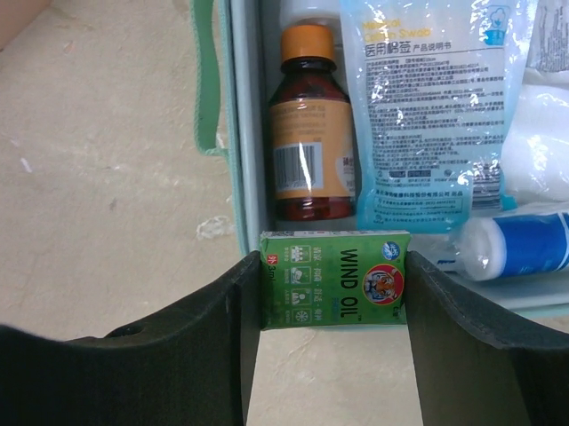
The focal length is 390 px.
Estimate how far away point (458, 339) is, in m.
0.079
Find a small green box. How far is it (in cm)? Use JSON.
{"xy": [332, 284], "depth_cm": 13.8}
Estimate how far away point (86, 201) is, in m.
0.230
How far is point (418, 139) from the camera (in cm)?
19.7
